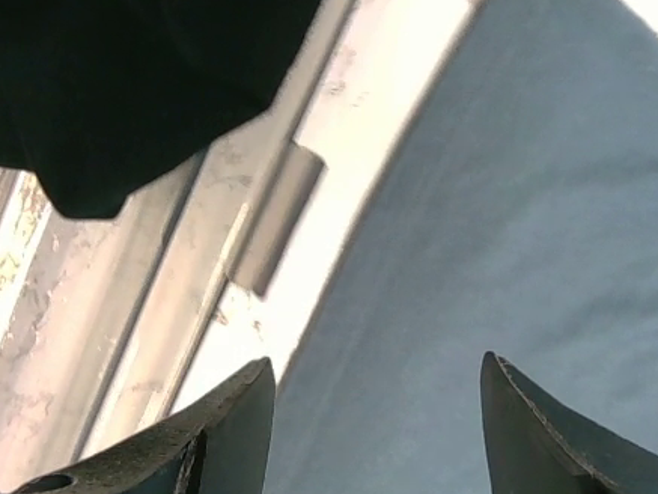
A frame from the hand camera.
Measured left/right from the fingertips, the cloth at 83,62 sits 7.0 centimeters left.
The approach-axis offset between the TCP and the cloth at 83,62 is 5.2 centimeters.
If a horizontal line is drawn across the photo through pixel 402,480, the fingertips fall above it.
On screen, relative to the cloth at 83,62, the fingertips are lower.
